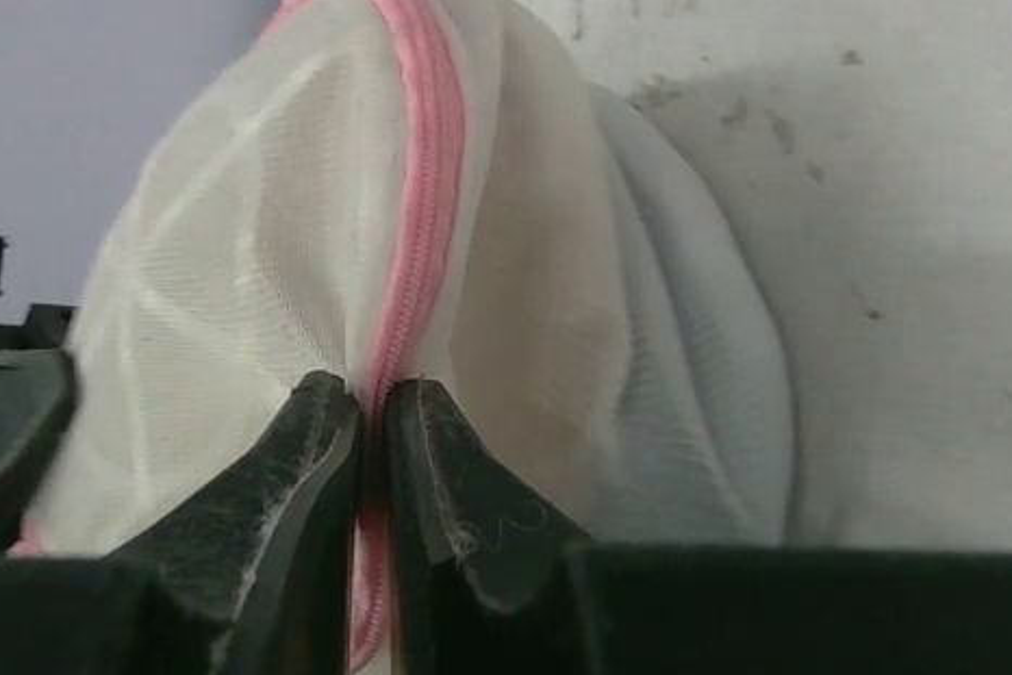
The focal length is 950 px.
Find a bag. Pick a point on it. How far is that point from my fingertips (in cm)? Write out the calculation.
Where the fingertips would meet: pixel (373, 390), depth ≈ 14.9 cm
Bag: pixel (409, 211), depth ≈ 14.3 cm
Forward = object depth − fingertip depth = 14.3 − 14.9 = -0.6 cm
Right of the fingertips ≈ 0.6 cm
Down from the fingertips ≈ -2.8 cm
Straight-line distance = √(forward² + right² + down²) = √((-0.6)² + 0.6² + (-2.8)²) = 2.9 cm
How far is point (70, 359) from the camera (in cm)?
21.6
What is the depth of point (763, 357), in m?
0.19
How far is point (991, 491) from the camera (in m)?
0.15
